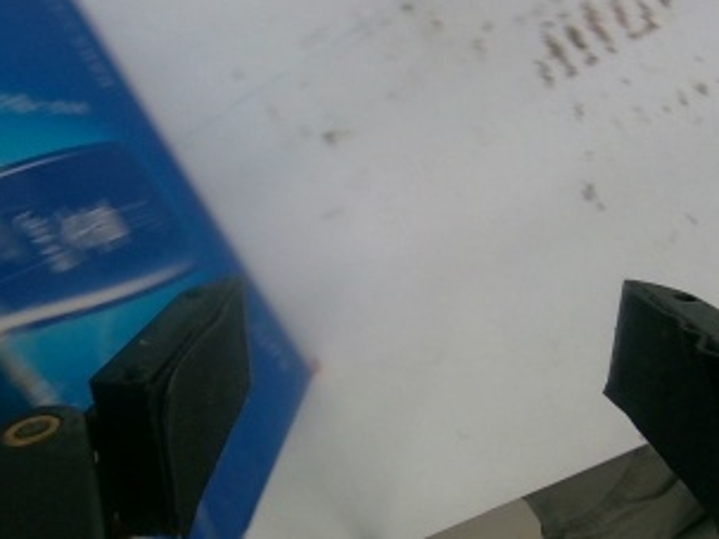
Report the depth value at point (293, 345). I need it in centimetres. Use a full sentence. The camera is separated from point (293, 345) by 30.8 centimetres.
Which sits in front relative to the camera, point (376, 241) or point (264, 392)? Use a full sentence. Between point (376, 241) and point (264, 392), the lens is nearest to point (264, 392).
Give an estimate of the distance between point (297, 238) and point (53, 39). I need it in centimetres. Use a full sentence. Point (53, 39) lies at a distance from point (297, 238) of about 14.5 centimetres.
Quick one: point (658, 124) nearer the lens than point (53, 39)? no
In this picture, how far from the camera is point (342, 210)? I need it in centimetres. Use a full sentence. In this image, the depth of point (342, 210) is roughly 29.0 centimetres.
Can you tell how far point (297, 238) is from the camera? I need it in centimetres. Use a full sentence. The camera sees point (297, 238) at a depth of 29.6 centimetres.
